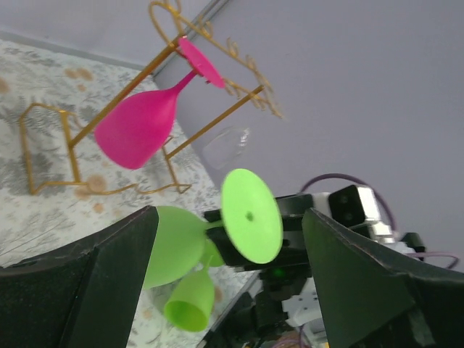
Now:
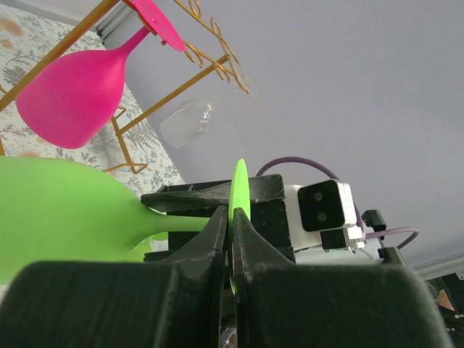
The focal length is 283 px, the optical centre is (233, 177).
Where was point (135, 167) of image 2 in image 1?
[181, 188]
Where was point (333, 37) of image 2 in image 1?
[362, 62]
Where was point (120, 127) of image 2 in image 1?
[168, 152]
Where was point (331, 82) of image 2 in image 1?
[363, 104]
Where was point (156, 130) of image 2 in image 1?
[199, 154]
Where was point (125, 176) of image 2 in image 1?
[172, 196]
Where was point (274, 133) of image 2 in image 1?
[309, 154]
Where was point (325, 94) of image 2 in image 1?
[358, 115]
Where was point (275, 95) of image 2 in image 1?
[309, 118]
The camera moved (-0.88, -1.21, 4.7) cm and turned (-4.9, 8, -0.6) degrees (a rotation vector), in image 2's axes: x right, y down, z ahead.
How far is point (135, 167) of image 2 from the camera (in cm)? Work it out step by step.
In image 1: (181, 188)
Lens distortion: small
Without the rotation = (181, 188) rotated by (4.9, -8, 0.6) degrees = (139, 163)
Parallax in x = 139 - 135 = 4 px, too small to triangulate
Depth by eye ≈ 66.8 cm
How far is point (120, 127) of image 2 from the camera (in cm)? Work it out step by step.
In image 1: (168, 152)
Lens distortion: small
Without the rotation = (168, 152) rotated by (4.9, -8, 0.6) degrees = (124, 125)
Parallax in x = 124 - 120 = 4 px, too small to triangulate
Depth by eye ≈ 69.0 cm
